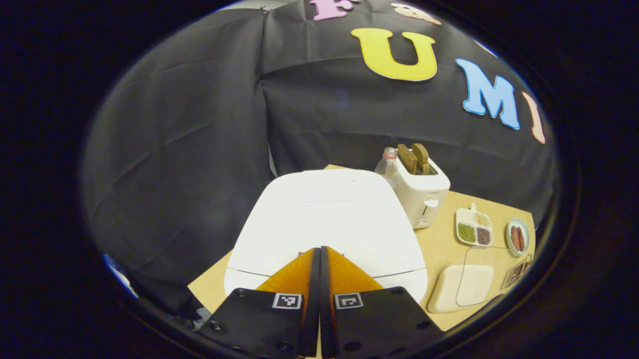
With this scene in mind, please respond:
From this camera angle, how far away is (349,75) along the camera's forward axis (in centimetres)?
52.0

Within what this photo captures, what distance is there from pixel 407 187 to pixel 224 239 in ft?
3.044

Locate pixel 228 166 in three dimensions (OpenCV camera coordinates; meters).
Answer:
(-0.458, -0.089, 0.692)

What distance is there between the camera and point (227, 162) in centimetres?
68.3

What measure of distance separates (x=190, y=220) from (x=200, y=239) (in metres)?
0.143

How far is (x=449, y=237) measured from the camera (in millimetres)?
327

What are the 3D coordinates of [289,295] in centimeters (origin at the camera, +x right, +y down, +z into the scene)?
(-1.7, 7.0, 6.4)

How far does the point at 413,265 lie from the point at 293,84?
0.853 meters

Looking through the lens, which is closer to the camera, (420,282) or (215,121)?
(420,282)

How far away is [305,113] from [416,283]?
2.581 ft

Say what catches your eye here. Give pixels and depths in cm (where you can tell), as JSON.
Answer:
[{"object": "white rice cooker", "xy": [329, 219]}, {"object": "white toaster", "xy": [422, 192], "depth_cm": 31.9}, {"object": "small bottle", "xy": [387, 162], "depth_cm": 36.8}]

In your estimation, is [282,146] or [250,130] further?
[282,146]

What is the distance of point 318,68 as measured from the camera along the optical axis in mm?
548

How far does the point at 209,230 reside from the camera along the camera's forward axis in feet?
2.156

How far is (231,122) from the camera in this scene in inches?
24.96

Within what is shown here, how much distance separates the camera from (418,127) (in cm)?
52.3

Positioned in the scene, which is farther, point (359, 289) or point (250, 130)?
point (250, 130)

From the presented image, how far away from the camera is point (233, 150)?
0.690m
